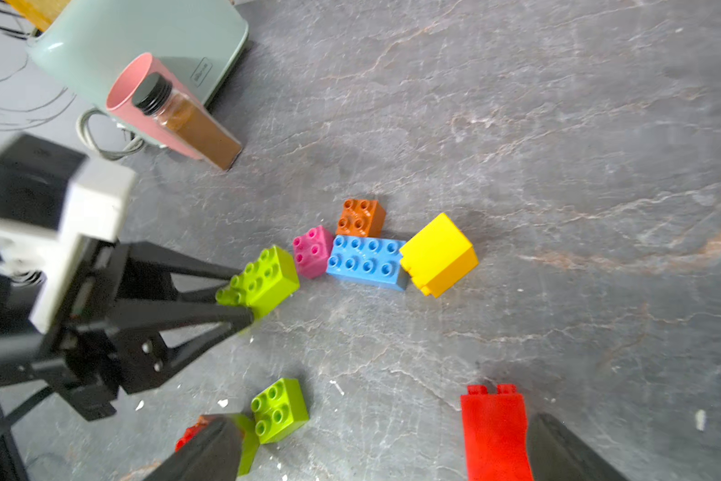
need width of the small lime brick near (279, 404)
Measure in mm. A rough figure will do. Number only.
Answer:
37
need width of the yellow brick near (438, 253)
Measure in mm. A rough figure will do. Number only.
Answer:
43
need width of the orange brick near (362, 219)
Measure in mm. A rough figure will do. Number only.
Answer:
37
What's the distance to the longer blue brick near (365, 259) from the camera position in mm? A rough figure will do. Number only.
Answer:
236
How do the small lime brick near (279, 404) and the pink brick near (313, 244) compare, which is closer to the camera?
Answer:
small lime brick
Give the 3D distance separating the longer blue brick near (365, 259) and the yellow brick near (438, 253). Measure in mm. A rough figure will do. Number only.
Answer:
62
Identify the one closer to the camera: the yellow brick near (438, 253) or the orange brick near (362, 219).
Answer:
yellow brick
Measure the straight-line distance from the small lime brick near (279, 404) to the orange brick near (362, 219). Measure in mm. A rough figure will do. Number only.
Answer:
143
